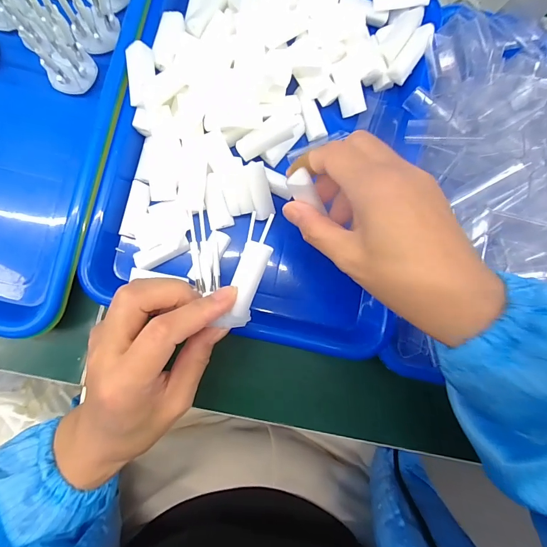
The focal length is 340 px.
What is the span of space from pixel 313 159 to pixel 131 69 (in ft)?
0.535

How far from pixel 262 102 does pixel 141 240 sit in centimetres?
14.8

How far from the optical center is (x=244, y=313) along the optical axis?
0.217 m

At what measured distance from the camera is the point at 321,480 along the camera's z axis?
1.176 feet

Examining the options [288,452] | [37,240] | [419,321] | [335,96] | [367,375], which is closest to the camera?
[419,321]

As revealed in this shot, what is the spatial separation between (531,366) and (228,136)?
24.1cm

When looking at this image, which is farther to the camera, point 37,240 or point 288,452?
point 288,452

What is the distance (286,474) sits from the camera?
0.348 metres

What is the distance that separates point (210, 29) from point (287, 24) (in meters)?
0.065

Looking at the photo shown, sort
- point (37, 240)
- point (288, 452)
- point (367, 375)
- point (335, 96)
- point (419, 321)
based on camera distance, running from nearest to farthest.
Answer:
point (419, 321), point (37, 240), point (335, 96), point (367, 375), point (288, 452)

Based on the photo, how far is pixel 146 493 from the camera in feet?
1.102

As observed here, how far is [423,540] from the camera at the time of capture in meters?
0.320

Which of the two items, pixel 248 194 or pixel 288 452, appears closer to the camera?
pixel 248 194

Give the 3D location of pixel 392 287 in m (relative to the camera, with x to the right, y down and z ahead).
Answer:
(0.064, 0.006, 0.199)

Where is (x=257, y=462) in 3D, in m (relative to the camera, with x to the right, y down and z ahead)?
(-0.019, 0.182, 0.351)

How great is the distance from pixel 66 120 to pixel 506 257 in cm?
37.3

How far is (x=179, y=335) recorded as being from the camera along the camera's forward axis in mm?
182

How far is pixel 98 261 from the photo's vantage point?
0.254 meters

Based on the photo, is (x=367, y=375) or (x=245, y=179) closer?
(x=245, y=179)

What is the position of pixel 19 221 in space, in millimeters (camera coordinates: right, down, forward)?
(-208, -43, 253)

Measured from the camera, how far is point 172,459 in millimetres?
351

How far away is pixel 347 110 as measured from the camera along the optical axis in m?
0.299

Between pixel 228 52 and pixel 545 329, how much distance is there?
0.277 meters
